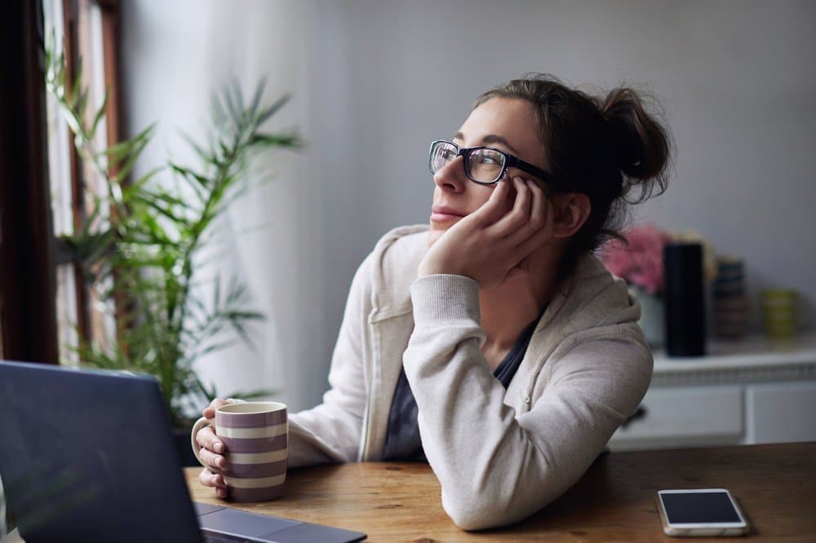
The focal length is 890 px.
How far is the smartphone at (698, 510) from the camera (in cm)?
98.8
